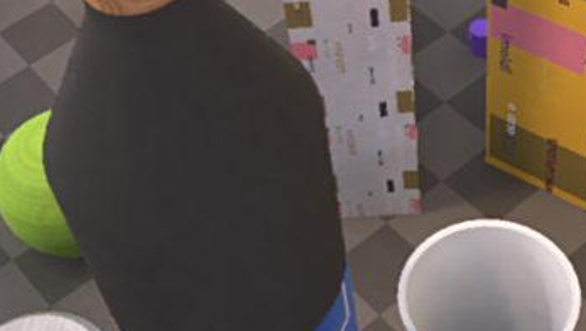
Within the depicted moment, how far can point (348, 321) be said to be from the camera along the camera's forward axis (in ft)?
1.392

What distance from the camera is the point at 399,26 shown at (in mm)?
500

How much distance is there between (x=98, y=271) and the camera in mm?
362

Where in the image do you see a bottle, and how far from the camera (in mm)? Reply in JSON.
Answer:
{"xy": [211, 227], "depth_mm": 328}

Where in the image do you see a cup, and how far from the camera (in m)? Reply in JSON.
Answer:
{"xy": [488, 323], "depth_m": 0.528}

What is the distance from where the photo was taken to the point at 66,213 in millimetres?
345

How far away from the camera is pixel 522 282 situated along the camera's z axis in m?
0.498

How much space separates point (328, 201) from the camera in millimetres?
367

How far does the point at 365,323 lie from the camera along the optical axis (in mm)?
572
